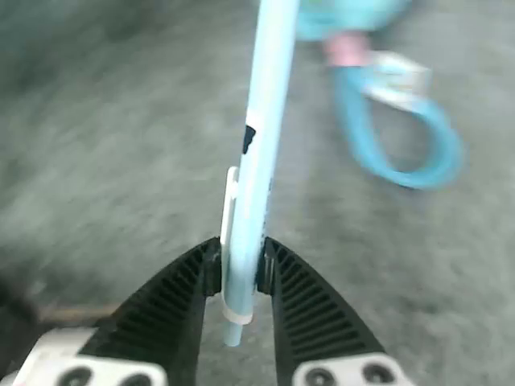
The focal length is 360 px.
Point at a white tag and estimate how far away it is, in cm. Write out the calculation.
Pixel: (397, 82)
Edges: (387, 103), (404, 58)
Span in the image = √((404 − 387)² + (103 − 58)²) = 48 px
True span ≈ 2.7 cm
Depth = focal length × true span / span in the image = 360 × 2.7 / 48 = 20.3 cm
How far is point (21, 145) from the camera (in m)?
0.189
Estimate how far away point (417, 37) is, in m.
0.209
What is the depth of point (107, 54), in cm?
18.8
